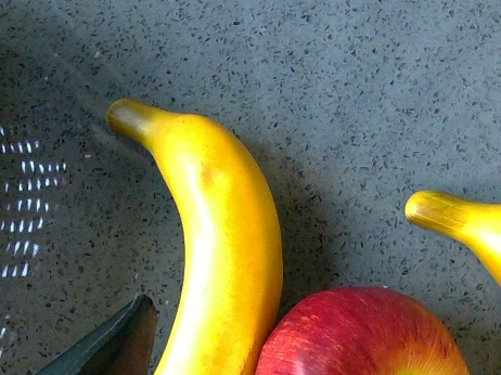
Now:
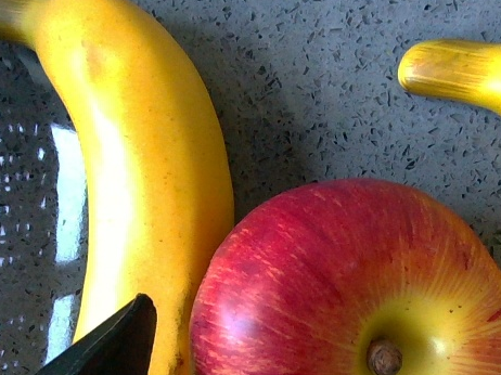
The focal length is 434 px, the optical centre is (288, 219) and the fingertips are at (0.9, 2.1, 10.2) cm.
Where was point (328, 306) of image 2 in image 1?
[368, 372]
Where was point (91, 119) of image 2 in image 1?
[198, 215]
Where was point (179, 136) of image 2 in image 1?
[261, 238]
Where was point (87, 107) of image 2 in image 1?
[195, 206]
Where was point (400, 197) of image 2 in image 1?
[410, 308]
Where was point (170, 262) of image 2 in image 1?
[243, 325]
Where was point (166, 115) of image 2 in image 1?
[254, 222]
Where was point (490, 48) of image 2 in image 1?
[469, 205]
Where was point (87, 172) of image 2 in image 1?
[184, 249]
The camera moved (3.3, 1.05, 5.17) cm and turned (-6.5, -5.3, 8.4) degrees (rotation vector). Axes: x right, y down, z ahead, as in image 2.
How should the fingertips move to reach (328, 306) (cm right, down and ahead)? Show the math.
In image 1: (368, 372)
Lens distortion: small
With the camera's turn undone = (368, 372) rotated by (6.5, 5.3, -8.4) degrees = (425, 306)
Disparity in x = 425 - 328 = 97 px
Pixels from centre = 425 - 288 = 137 px
Depth = (focal length * move right - pixels from centre * move ahead) / disparity = (434 * 3.3 - 137 * 5.17) / 97 = (1432.2 - 708.29) / 97 = 723.91 / 97 = 7.5 cm
Right of the camera = (x - centre x) * depth / focal length = (328 - 288) * 7.5 / 434 = 0.7 cm
Down from the camera = (y - centre y) * depth / focal length = (306 - 219) * 7.5 / 434 = 1.5 cm
Offset = (right, down, depth) - fingertips = (0.7, 1.5, 7.5) - (0.9, 2.1, 10.2) = (-0.2, -0.6, -2.7) cm
Between the fingers? no
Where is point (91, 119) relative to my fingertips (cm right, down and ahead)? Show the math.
In image 1: (198, 215)
Lens distortion: small
With the camera's turn undone = (198, 215) rotated by (6.5, 5.3, -8.4) degrees = (235, 176)
Disparity in x = 235 - 91 = 144 px
Pixels from centre = 235 - 288 = -53 px
Depth = (focal length * move right - pixels from centre * move ahead) / disparity = (434 * 3.3 - (-53) * 5.17) / 144 = (1432.2 - (-274.01)) / 144 = 1706.21 / 144 = 11.8 cm
Right of the camera = (x - centre x) * depth / focal length = (91 - 288) * 11.8 / 434 = -5.4 cm
Down from the camera = (y - centre y) * depth / focal length = (119 - 219) * 11.8 / 434 = -2.7 cm
Offset = (right, down, depth) - fingertips = (-5.4, -2.7, 11.8) - (0.9, 2.1, 10.2) = (-6.3, -4.8, 1.6) cm
Between the fingers? no
